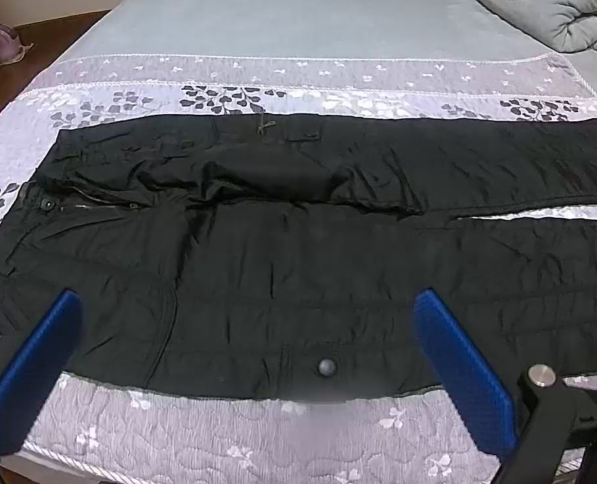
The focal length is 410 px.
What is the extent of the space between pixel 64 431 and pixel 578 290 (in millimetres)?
602

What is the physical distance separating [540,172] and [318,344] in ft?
1.45

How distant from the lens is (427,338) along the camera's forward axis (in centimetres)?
11.2

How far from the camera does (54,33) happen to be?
189.7cm

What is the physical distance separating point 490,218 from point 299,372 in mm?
324

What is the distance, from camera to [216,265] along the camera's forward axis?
44.4 centimetres

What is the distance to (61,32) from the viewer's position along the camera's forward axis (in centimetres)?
190.0

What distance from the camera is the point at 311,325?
16.09 inches

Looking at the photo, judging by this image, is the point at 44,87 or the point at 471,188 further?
the point at 44,87

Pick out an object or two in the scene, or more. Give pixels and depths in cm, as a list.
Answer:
- bed [313, 25]: 90.2 cm
- black pants [333, 262]: 46.0 cm

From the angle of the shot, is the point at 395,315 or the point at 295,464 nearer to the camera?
the point at 295,464

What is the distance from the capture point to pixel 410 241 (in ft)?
1.57

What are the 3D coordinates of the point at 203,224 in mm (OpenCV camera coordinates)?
(-114, -20, 479)

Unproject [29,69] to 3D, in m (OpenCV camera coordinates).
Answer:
(-1.484, -0.926, 1.719)

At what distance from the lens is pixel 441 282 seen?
1.460 feet

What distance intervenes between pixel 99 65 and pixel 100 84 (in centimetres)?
10.5

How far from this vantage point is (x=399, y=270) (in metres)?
0.46

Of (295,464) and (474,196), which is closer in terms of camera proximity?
(295,464)
